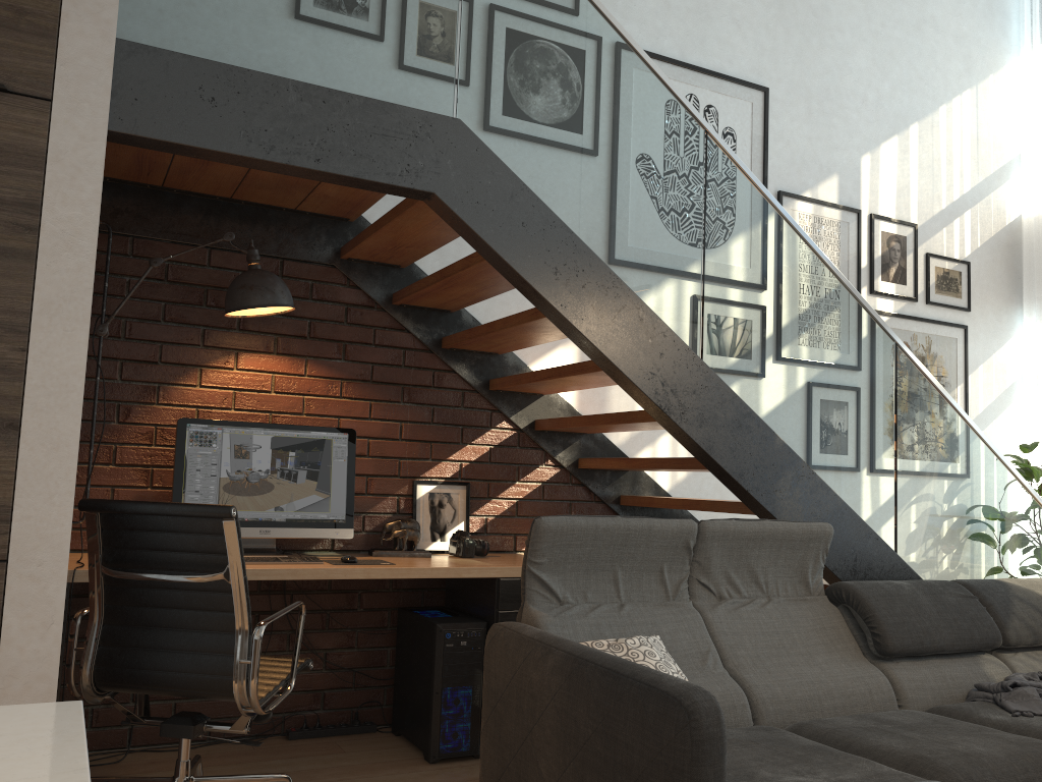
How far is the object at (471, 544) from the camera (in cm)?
400.8
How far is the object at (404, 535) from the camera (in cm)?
390.2
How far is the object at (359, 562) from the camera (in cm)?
353.1
